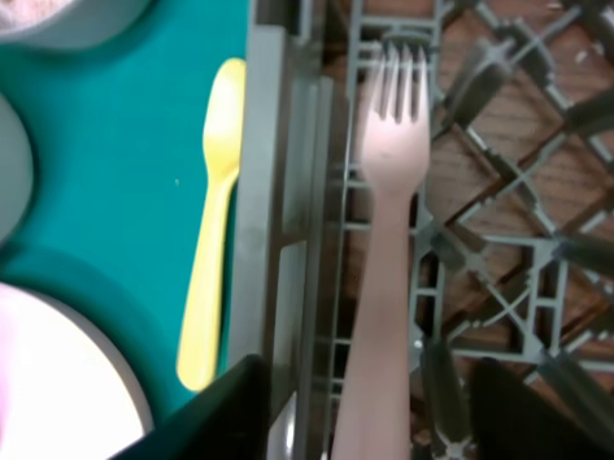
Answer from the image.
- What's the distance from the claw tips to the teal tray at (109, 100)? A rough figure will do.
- Roughly 20 cm.
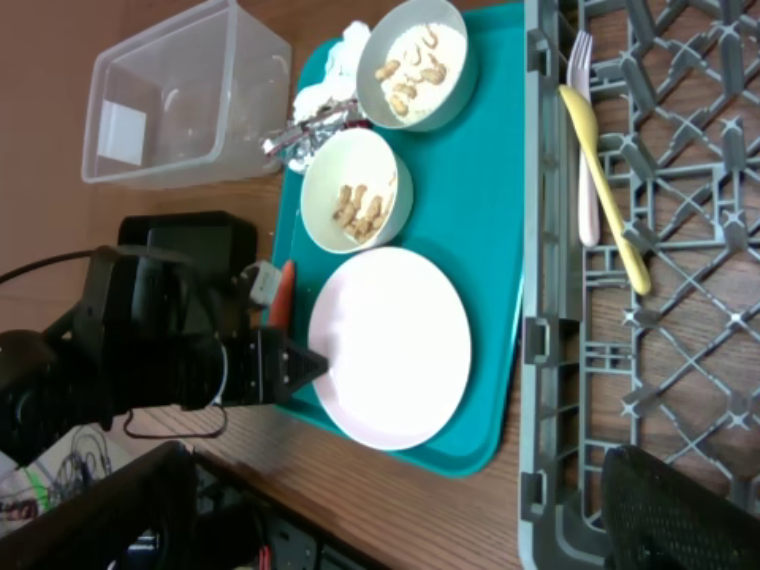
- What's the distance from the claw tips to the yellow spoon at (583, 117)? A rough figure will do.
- Roughly 32 cm.
